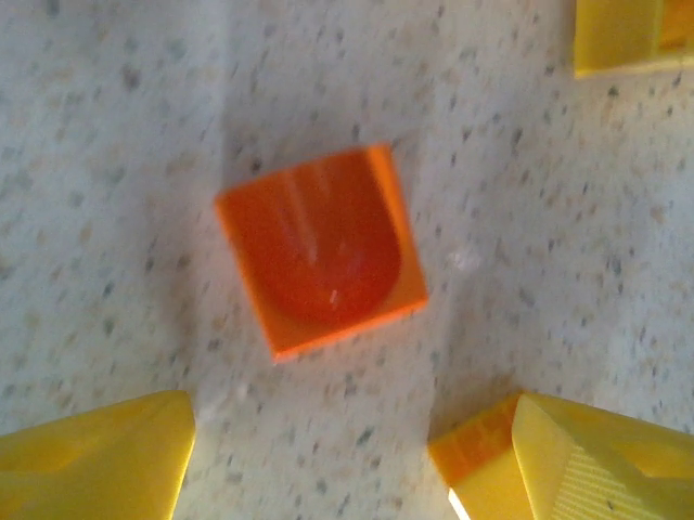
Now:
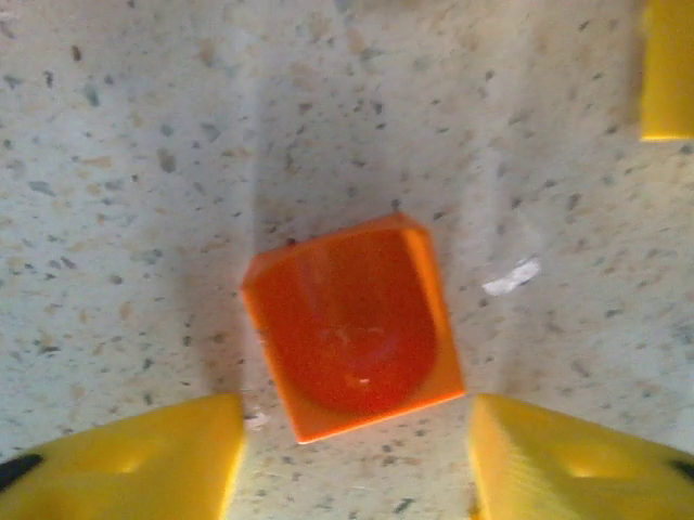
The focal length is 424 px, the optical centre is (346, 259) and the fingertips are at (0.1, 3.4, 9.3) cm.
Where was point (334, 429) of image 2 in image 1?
[306, 341]
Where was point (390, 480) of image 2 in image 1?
[352, 411]
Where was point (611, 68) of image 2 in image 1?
[547, 12]
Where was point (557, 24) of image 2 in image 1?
out of view
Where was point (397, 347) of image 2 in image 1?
[364, 262]
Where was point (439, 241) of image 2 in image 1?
[400, 165]
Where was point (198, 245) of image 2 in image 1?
[163, 163]
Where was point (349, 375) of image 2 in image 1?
[320, 289]
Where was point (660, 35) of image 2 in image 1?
out of view
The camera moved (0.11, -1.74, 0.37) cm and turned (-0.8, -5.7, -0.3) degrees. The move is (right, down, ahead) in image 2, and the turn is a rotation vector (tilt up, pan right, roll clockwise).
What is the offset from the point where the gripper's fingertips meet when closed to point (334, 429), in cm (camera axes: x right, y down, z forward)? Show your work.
In image 1: (306, 341)
Lens distortion: small
With the camera's turn undone = (306, 341) rotated by (0.8, 5.7, 0.3) degrees = (348, 334)
Disparity in y = 334 − 429 = -95 px
Pixels from centre = 334 − 259 = 75 px
Depth = (focal length × move down − pixels from centre × move ahead) ÷ disparity = (424 × (-1.74) − 75 × 0.37) ÷ (-95) = (-737.76 − 27.75) ÷ (-95) = -765.51 ÷ (-95) = 8.1 cm
Right of the camera = (x − centre x) × depth ÷ focal length = (334 − 346) × 8.1 ÷ 424 = -0.2 cm
Down from the camera = (y − centre y) × depth ÷ focal length = (429 − 259) × 8.1 ÷ 424 = 3.2 cm
From the fingertips = (right, down, depth) − fingertips = (-0.2, 3.2, 8.1) − (0.1, 3.4, 9.3) = (-0.3, -0.2, -1.2) cm
Between the fingers? yes
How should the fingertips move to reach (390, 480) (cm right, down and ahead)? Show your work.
In image 1: (352, 411)
Lens distortion: small
With the camera's turn undone = (352, 411) rotated by (0.8, 5.7, 0.3) degrees = (393, 405)
Disparity in y = 405 − 480 = -75 px
Pixels from centre = 405 − 259 = 146 px
Depth = (focal length × move down − pixels from centre × move ahead) ÷ disparity = (424 × (-1.74) − 146 × 0.37) ÷ (-75) = (-737.76 − 54.02) ÷ (-75) = -791.78 ÷ (-75) = 10.6 cm
Right of the camera = (x − centre x) × depth ÷ focal length = (390 − 346) × 10.6 ÷ 424 = 1.1 cm
Down from the camera = (y − centre y) × depth ÷ focal length = (480 − 259) × 10.6 ÷ 424 = 5.5 cm
From the fingertips = (right, down, depth) − fingertips = (1.1, 5.5, 10.6) − (0.1, 3.4, 9.3) = (1.0, 2.1, 1.3) cm
Between the fingers? no
